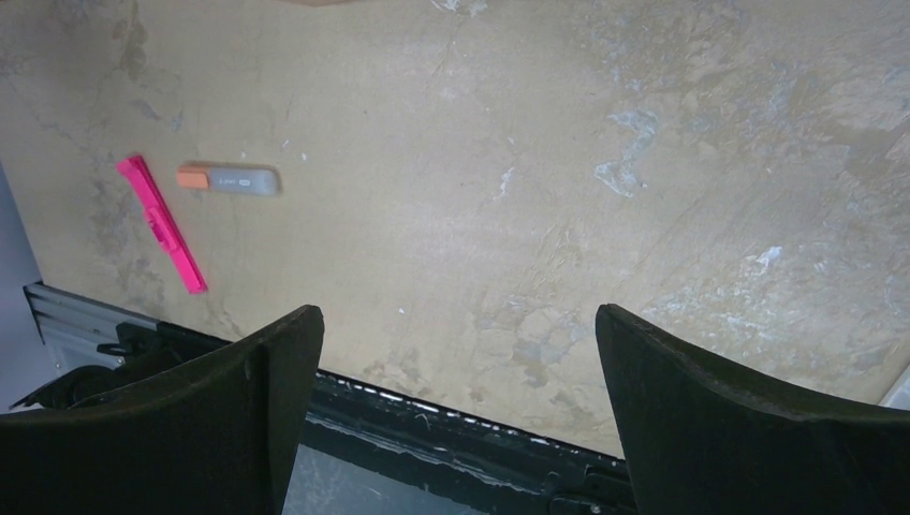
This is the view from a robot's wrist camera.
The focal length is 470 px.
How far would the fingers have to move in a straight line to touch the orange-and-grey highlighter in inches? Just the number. 14.0
